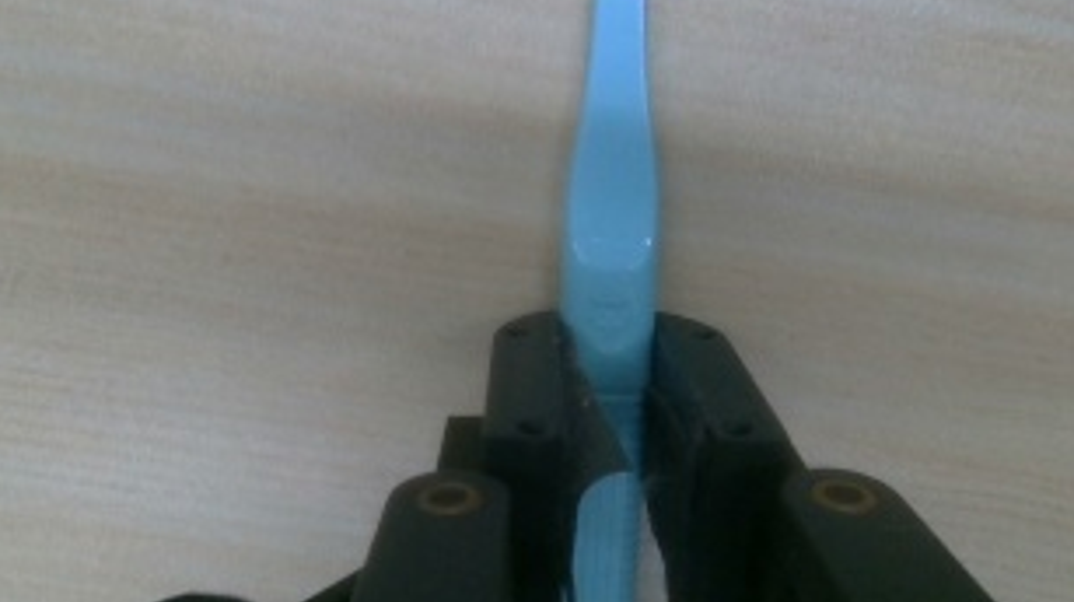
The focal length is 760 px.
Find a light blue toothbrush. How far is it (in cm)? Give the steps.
Pixel: (610, 253)
Endpoints: (567, 320), (651, 325)
Size in the image = sqrt((651 - 567)^2 + (325 - 320)^2) = 84 px
Physical size ≈ 1.0 cm
Distance = focal length * physical size / size in the image = 760 * 1.0 / 84 = 9.0 cm
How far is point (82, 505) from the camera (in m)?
0.128
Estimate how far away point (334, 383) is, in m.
0.119
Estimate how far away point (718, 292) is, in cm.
11.1
